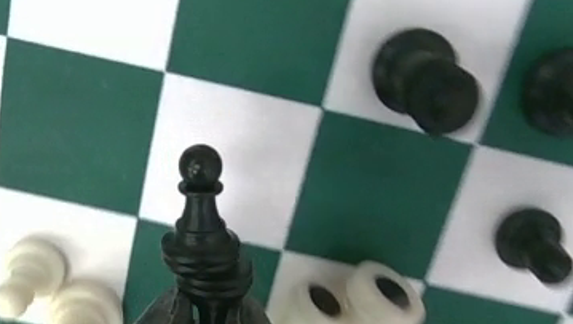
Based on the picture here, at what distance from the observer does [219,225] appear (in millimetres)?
130

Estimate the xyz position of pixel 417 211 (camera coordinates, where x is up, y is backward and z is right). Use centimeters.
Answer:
(-1.2, -16.8, 3.1)

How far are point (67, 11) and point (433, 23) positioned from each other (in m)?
0.081

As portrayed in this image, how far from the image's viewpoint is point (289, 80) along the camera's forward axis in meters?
0.159

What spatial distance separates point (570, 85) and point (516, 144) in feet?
0.067

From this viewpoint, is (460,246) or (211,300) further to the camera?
(460,246)

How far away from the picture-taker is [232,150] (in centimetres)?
16.3

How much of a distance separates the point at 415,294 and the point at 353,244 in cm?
1.9

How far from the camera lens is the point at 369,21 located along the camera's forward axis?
156mm

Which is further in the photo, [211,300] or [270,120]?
[270,120]

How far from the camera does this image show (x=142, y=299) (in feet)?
0.571

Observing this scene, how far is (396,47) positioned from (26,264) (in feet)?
0.329

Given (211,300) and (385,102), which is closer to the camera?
(211,300)

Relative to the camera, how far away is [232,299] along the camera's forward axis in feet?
0.429

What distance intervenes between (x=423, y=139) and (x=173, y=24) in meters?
0.063

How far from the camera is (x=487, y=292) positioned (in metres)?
0.174

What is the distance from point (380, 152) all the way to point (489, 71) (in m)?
0.030

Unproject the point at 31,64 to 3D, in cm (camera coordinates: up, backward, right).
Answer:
(2.2, -15.7, -5.9)

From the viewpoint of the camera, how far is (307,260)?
0.562 ft

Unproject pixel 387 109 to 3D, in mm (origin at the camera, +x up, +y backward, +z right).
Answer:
(12, -161, 23)

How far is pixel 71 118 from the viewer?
6.32 inches
